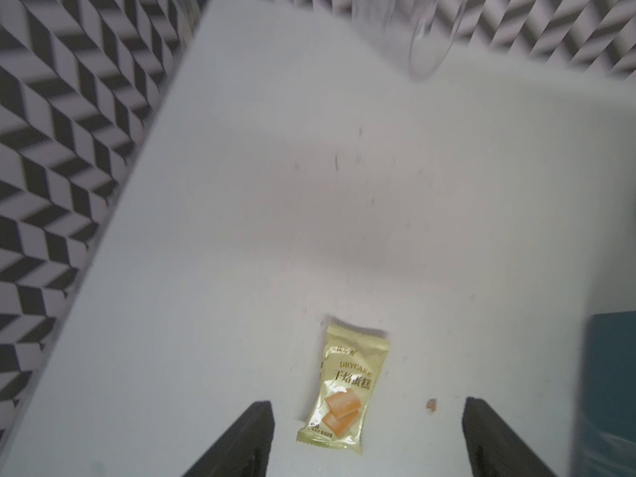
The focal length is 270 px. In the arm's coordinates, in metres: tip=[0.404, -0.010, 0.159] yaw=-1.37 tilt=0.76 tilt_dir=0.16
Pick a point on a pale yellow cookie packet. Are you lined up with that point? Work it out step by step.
Pale yellow cookie packet: pixel (343, 384)
Going straight down, the gripper lands at: (335, 354)
Offset right in the picture: about 0.007 m
Offset up in the picture: about -0.024 m
Picture right, in the arm's axes = (cos(yaw), sin(yaw)) = (cos(-1.37), sin(-1.37)) = (0.199, -0.980)
Picture up, in the arm's axes = (-sin(yaw), cos(yaw)) = (0.980, 0.199)
Move = offset right * picture right + offset up * picture up = 0.007 * (0.199, -0.980) + (-0.024) * (0.980, 0.199) = (-0.022, -0.012) m
New position = tip + move = (0.404, -0.010) + (-0.022, -0.012) = (0.382, -0.022) m
Length of the move = sqrt((-0.022)^2 + (-0.012)^2) = 0.025 m
Lined up (within 0.02 m)? 0.025 >= 0.02, so no
